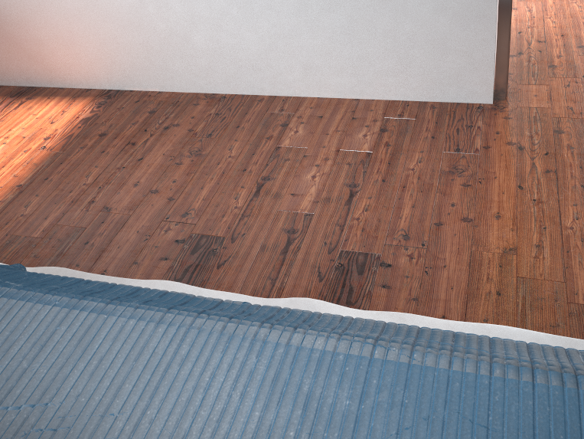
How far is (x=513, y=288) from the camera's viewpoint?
6.55ft

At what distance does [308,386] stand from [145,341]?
0.40 metres

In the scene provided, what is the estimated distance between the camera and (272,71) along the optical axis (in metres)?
3.03

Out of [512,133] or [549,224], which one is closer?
[549,224]

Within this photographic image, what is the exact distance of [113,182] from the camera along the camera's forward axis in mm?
2662

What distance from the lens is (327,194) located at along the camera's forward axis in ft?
8.03

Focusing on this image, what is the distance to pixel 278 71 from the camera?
3.02 metres

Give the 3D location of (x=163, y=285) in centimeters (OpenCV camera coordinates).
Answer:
(-40, 20, 214)

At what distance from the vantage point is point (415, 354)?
4.83 ft

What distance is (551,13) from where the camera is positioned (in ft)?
11.5

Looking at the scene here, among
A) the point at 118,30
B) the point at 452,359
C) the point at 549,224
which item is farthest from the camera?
the point at 118,30

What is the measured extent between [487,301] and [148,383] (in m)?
0.99

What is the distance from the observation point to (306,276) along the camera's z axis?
6.98 ft

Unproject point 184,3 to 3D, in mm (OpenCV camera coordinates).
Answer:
(-488, -976, 2924)

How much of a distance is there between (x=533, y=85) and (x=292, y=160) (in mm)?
1153

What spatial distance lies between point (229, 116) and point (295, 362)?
172 centimetres

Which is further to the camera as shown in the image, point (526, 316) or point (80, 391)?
point (526, 316)

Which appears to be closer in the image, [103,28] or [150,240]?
[150,240]

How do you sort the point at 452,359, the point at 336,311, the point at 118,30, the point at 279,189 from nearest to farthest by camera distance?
the point at 452,359 → the point at 336,311 → the point at 279,189 → the point at 118,30

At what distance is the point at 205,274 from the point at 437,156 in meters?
1.00

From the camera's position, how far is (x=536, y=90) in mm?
2878

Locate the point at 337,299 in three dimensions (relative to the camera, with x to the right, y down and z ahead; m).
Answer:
(0.13, 0.23, 2.04)

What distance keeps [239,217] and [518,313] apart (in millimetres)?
977
